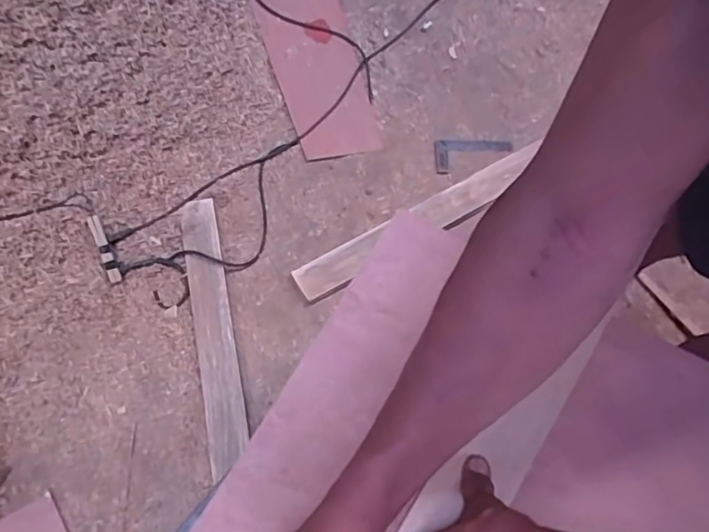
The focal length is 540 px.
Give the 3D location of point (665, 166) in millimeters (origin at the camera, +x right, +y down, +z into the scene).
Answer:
(162, -52, 292)

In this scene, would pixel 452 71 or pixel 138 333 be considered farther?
pixel 452 71

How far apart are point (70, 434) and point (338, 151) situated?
85.2cm

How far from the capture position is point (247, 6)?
4.579 feet

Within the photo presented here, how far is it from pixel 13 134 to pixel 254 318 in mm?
587

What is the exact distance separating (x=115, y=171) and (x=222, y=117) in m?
0.288

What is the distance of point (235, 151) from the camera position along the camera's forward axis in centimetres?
129.3

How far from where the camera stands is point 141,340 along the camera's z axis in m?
1.100

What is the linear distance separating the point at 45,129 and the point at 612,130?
107.0 centimetres

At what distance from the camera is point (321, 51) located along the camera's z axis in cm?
140.4

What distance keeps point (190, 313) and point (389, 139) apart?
64.2 centimetres

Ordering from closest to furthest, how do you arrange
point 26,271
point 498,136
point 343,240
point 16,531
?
point 16,531, point 26,271, point 343,240, point 498,136

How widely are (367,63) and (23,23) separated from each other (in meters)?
0.785

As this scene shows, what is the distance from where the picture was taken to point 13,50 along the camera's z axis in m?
0.992

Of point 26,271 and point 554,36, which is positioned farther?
point 554,36

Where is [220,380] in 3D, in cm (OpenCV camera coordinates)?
(-26.7, 22.8, 105.4)

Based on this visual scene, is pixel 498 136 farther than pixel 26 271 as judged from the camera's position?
Yes

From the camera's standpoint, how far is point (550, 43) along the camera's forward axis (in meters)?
1.481

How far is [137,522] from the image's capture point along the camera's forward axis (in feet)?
3.190

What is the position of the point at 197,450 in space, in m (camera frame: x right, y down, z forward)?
(-0.308, 0.362, 1.040)

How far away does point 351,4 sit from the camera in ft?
4.831

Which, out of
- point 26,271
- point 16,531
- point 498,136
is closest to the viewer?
point 16,531

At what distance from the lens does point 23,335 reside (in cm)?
102.8
